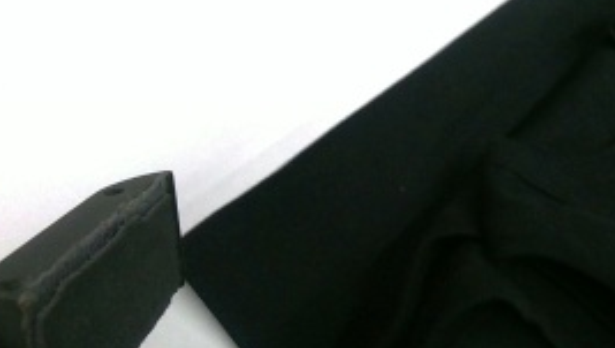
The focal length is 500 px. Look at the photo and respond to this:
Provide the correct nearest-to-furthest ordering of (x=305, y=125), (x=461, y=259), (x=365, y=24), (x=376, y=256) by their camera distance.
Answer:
(x=461, y=259) < (x=376, y=256) < (x=305, y=125) < (x=365, y=24)

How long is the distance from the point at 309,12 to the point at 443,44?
0.070m

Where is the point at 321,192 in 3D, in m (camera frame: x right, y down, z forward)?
(0.006, 0.007, 0.199)

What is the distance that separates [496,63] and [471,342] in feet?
0.466

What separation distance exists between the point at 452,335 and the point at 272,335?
0.064 metres

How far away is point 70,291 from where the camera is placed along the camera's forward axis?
65mm

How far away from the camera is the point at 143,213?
8.3 centimetres

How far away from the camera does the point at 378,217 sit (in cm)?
19.6

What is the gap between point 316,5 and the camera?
25.3 centimetres

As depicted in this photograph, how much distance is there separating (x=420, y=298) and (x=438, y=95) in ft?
0.356

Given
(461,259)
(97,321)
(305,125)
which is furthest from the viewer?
(305,125)

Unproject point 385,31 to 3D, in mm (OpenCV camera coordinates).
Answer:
(40, -73, 250)

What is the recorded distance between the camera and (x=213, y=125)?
21.1 centimetres

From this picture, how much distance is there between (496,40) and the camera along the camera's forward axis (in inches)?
9.99

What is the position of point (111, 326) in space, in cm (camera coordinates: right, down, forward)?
(-2.7, 2.1, 7.4)

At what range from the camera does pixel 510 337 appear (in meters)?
0.178

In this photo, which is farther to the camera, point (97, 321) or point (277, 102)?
point (277, 102)

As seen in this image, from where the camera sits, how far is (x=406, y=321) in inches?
6.20

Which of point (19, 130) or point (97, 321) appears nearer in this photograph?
point (97, 321)

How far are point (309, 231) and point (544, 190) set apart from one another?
3.50 inches

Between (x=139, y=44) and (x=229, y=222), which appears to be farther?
(x=139, y=44)

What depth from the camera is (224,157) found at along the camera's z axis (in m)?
0.204

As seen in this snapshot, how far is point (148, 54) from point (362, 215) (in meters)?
0.116
